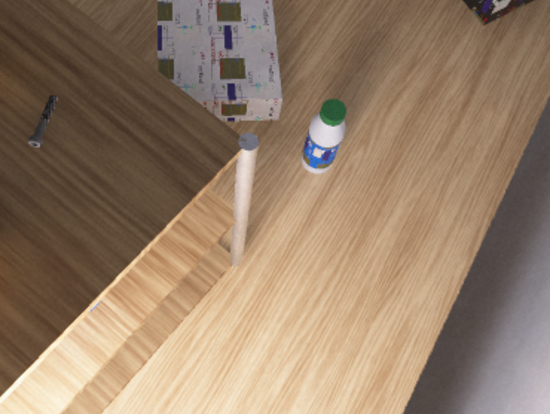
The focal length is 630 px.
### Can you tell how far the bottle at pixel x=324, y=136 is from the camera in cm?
75 centimetres

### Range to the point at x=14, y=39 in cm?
50 centimetres

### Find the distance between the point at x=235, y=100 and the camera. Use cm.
81 centimetres

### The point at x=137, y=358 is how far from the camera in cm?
74 centimetres

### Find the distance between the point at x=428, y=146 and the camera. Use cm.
88 centimetres

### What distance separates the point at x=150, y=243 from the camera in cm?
45 centimetres

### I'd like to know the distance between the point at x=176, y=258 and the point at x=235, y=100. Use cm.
27 centimetres

